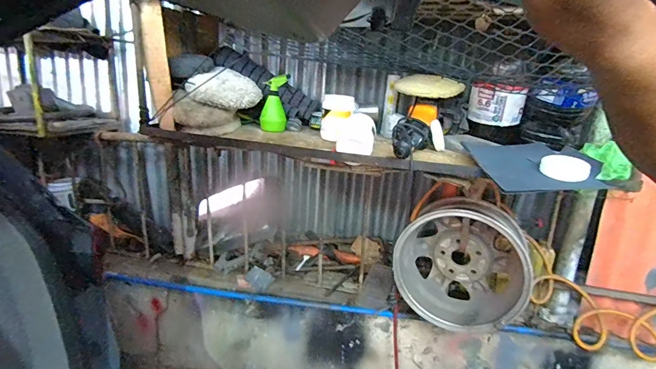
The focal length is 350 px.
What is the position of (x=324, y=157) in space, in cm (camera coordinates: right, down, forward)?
(-1.1, -7.6, 98.6)

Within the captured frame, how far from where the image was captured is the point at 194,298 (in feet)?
4.729

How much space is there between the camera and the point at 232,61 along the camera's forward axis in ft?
4.463

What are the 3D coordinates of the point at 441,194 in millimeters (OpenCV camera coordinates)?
(387, 35, 1201)

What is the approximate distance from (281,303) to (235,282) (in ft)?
0.685

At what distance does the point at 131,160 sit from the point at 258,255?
2.503 feet

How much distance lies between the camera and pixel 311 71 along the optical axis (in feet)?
4.507

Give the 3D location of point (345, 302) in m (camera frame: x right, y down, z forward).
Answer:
(0.063, 0.432, 1.286)

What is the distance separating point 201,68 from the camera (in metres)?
1.148

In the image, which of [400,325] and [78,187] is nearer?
[400,325]

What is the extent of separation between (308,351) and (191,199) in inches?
30.46

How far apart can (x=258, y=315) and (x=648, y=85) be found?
135.0 cm

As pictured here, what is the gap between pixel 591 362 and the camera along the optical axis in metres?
1.141

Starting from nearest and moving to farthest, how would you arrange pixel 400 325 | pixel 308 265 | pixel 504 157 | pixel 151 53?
pixel 504 157
pixel 151 53
pixel 400 325
pixel 308 265

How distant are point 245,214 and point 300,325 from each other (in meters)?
0.492

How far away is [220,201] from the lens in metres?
1.505

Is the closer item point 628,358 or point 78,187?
point 628,358

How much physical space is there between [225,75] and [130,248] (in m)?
0.878

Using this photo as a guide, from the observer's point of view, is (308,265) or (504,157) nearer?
(504,157)

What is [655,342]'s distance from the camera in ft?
3.677

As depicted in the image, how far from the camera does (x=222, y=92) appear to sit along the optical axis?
1084 mm

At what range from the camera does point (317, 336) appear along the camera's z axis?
52.91 inches

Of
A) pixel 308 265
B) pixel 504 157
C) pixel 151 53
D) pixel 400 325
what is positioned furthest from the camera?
pixel 308 265
